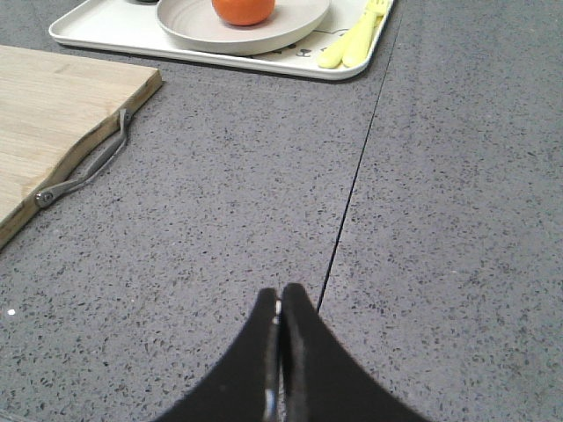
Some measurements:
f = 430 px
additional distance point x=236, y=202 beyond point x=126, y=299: 0.05 m.
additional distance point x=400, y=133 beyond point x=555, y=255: 0.09 m.
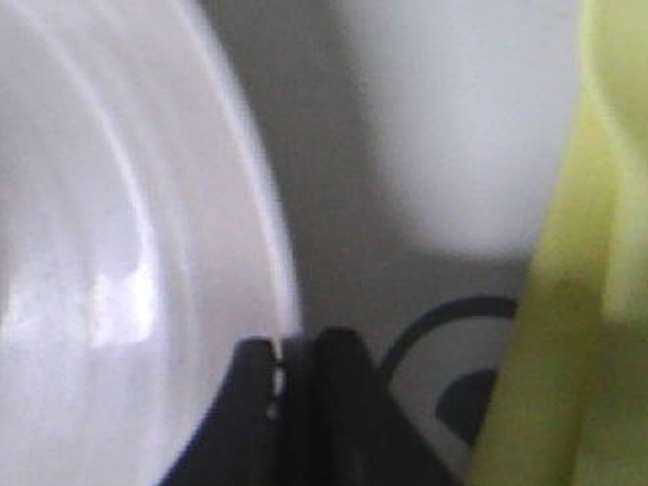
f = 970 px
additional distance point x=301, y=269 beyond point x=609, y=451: 0.03 m.
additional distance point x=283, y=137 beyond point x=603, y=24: 0.03 m.
